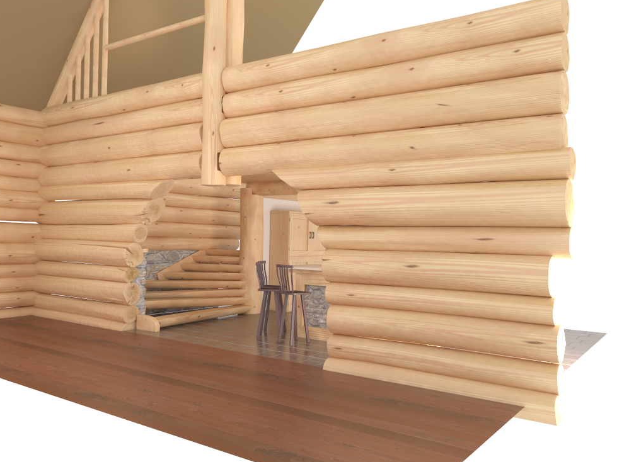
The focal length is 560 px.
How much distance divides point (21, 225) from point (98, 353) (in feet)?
16.6

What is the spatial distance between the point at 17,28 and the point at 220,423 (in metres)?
9.11

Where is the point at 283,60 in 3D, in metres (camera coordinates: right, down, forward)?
(-0.36, -2.50, 8.21)

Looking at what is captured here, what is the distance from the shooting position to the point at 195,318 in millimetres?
11197

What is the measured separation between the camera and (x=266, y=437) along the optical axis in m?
4.92

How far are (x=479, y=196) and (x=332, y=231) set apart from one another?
213 cm

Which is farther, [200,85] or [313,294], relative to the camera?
[313,294]

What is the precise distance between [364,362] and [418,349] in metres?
0.78

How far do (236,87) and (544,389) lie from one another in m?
6.10

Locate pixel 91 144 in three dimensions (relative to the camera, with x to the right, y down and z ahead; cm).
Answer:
(-423, -169, 1087)

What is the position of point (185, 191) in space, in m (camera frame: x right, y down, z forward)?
(-2.85, -0.91, 12.96)

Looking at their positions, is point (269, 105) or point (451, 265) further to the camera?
point (269, 105)

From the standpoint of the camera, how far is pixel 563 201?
5892 millimetres

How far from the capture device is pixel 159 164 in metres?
9.70

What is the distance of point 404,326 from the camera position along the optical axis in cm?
690

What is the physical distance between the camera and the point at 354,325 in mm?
7340

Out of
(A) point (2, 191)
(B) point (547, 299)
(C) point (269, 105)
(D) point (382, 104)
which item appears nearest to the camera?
(B) point (547, 299)

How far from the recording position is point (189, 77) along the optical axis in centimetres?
942

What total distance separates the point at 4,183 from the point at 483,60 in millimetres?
9666

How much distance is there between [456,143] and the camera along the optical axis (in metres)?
6.61

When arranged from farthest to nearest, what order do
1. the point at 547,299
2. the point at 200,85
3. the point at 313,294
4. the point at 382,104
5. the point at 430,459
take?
the point at 313,294 → the point at 200,85 → the point at 382,104 → the point at 547,299 → the point at 430,459

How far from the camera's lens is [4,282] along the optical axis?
11.5m

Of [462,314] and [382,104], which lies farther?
[382,104]
